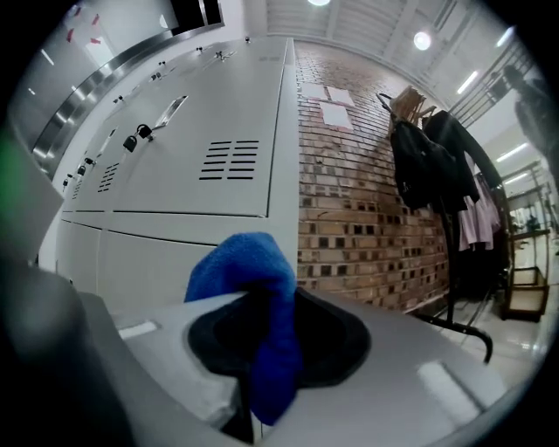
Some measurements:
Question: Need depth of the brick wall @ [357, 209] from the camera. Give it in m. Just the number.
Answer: 0.597

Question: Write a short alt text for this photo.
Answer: Gripper with a blue cloth near lockers and a brick wall

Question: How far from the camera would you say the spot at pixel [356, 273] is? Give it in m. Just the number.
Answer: 0.530

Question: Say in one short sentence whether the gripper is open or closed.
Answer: The gripper is closed on something.

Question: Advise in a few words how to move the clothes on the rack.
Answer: Lift them by their hangers.

